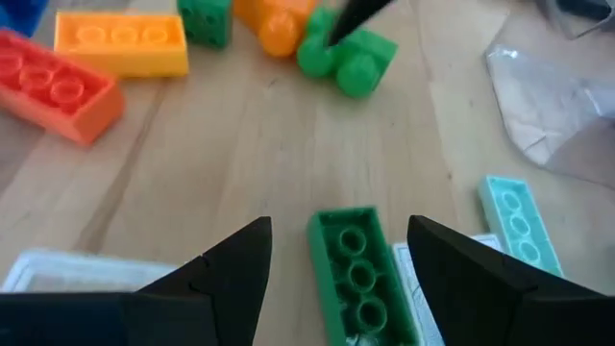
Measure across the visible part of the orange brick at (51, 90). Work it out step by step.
True size: about 3.5 cm
Edges: (37, 123), (66, 60)
Size in the image = sqrt((66 - 37)^2 + (123 - 60)^2) = 69 px
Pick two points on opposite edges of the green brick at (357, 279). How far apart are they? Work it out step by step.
True size: about 3.5 cm
Edges: (318, 288), (396, 272)
Size in the image = sqrt((396 - 318)^2 + (288 - 272)^2) = 80 px
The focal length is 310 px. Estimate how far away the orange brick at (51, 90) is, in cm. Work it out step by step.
Depth = focal length * true size / size in the image = 310 * 3.5 / 69 = 15.7 cm
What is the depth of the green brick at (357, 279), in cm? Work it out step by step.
Depth = focal length * true size / size in the image = 310 * 3.5 / 80 = 13.6 cm
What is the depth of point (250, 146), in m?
0.181
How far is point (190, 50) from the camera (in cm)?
21.0
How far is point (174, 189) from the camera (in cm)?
15.7
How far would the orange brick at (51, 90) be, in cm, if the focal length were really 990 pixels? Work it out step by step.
Depth = focal length * true size / size in the image = 990 * 3.5 / 69 = 50.2 cm
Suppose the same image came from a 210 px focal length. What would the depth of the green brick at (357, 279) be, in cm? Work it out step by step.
Depth = focal length * true size / size in the image = 210 * 3.5 / 80 = 9.2 cm
